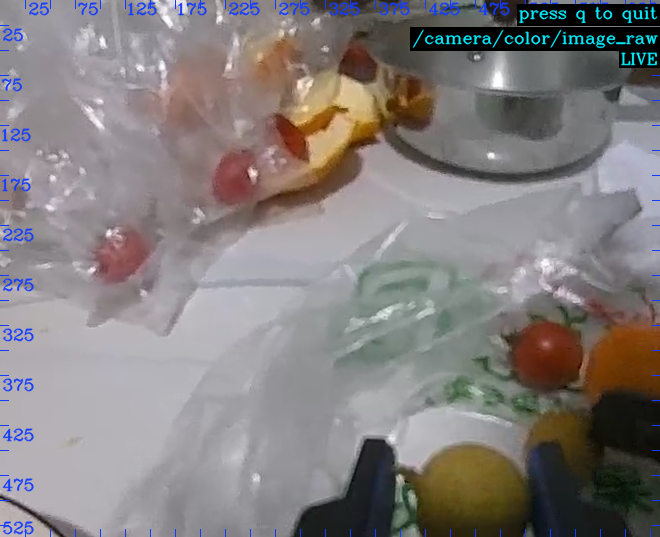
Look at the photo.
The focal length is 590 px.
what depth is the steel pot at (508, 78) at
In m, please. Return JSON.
{"result_m": 0.31}
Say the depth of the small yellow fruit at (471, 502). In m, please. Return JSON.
{"result_m": 0.10}
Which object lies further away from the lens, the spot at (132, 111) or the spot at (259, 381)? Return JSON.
{"result": "spot at (132, 111)"}
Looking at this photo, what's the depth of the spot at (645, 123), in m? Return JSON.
{"result_m": 0.39}
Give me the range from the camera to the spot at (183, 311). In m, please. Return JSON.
{"result_m": 0.27}
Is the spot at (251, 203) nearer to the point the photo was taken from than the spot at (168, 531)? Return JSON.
{"result": false}
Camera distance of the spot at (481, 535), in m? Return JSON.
{"result_m": 0.10}
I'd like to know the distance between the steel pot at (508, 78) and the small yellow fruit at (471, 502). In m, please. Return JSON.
{"result_m": 0.27}
